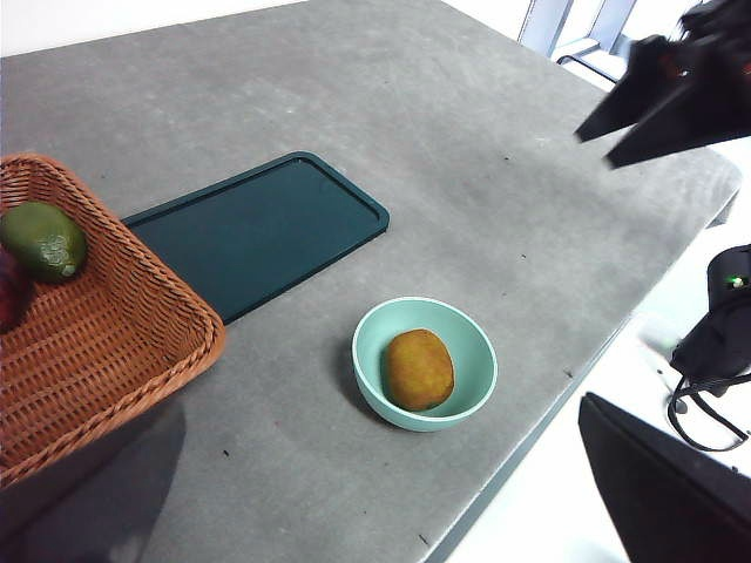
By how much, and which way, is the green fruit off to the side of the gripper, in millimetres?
Left by 271mm
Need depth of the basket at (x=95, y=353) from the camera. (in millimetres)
425mm
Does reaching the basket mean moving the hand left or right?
Left
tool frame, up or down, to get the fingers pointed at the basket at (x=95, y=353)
Down
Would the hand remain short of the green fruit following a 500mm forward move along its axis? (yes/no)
No
